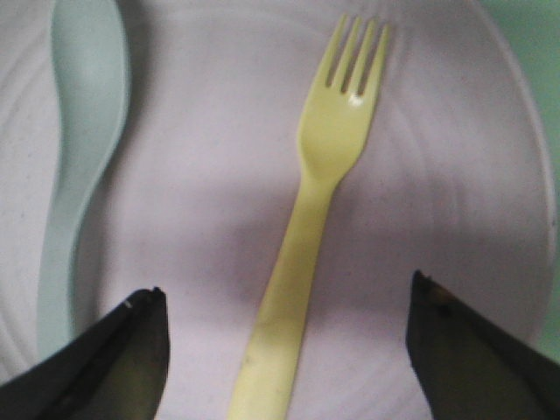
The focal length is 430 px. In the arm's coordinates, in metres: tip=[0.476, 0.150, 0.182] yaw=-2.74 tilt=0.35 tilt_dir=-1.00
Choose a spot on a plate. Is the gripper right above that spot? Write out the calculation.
Plate: at (446, 196)
Going straight down, the gripper lands at: (294, 282)
Gap right in the picture ≈ 0.059 m
Gap up in the picture ≈ 0.031 m
Picture right, in the arm's axes = (cos(yaw), sin(yaw)) = (cos(-2.74), sin(-2.74)) = (-0.920, -0.391)
Picture up, in the arm's axes = (-sin(yaw), cos(yaw)) = (0.391, -0.920)
Move = gap right × picture right + gap up × picture up = 0.059 × (-0.920, -0.391) + 0.031 × (0.391, -0.920) = (-0.042, -0.052) m
New position = tip + move = (0.476, 0.150) + (-0.042, -0.052) = (0.434, 0.098) m
Length of the move = √((-0.042)² + (-0.052)²) = 0.067 m
Lined up (within 0.02 m)? 0.067 ≥ 0.02, so no
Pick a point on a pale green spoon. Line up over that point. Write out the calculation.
Pale green spoon: at (90, 52)
Going straight down, the gripper lands at: (294, 282)
Gap right in the picture ≈ -0.077 m
Gap up in the picture ≈ 0.090 m
Picture right, in the arm's axes = (cos(yaw), sin(yaw)) = (cos(-2.74), sin(-2.74)) = (-0.920, -0.391)
Picture up, in the arm's axes = (-sin(yaw), cos(yaw)) = (0.391, -0.920)
Move = gap right × picture right + gap up × picture up = -0.077 × (-0.920, -0.391) + 0.090 × (0.391, -0.920) = (0.106, -0.053) m
New position = tip + move = (0.476, 0.150) + (0.106, -0.053) = (0.582, 0.097) m
Length of the move = √(0.106² + (-0.053)²) = 0.119 m
Lined up already (within 0.02 m)? 0.119 ≥ 0.02, so no
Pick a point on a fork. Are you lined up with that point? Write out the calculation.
Fork: at (337, 115)
Going straight down, the gripper lands at: (294, 282)
Gap right in the picture ≈ 0.018 m
Gap up in the picture ≈ 0.062 m
Picture right, in the arm's axes = (cos(yaw), sin(yaw)) = (cos(-2.74), sin(-2.74)) = (-0.920, -0.391)
Picture up, in the arm's axes = (-sin(yaw), cos(yaw)) = (0.391, -0.920)
Move = gap right × picture right + gap up × picture up = 0.018 × (-0.920, -0.391) + 0.062 × (0.391, -0.920) = (0.008, -0.064) m
New position = tip + move = (0.476, 0.150) + (0.008, -0.064) = (0.484, 0.086) m
Length of the move = √(0.008² + (-0.064)²) = 0.064 m
Lined up (within 0.02 m)? 0.064 ≥ 0.02, so no
